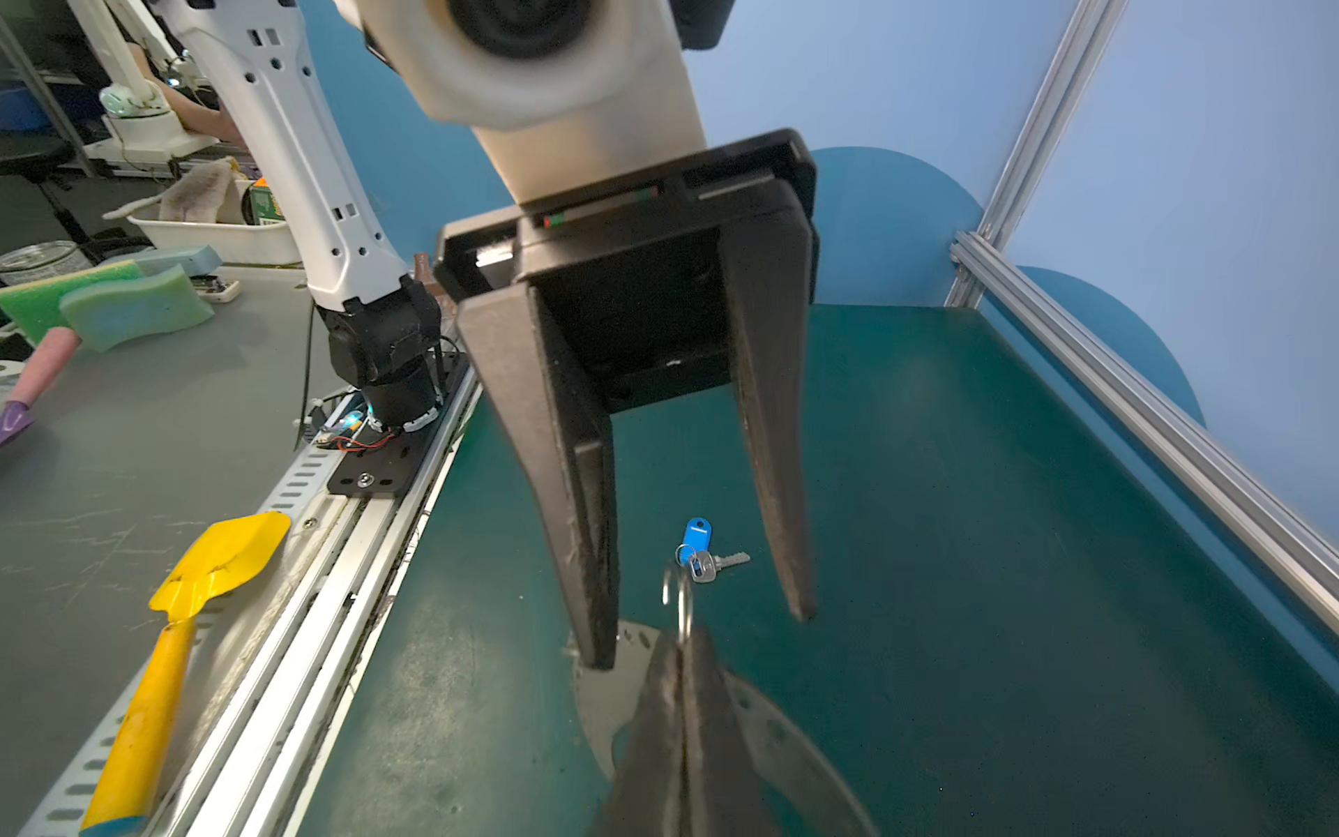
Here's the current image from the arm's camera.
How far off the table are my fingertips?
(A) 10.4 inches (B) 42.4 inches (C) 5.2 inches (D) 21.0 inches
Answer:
A
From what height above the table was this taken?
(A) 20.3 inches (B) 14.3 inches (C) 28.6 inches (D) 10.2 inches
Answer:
B
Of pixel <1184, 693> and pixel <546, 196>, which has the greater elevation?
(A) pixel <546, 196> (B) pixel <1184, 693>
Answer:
A
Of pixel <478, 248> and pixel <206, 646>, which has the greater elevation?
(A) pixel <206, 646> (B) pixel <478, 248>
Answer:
B
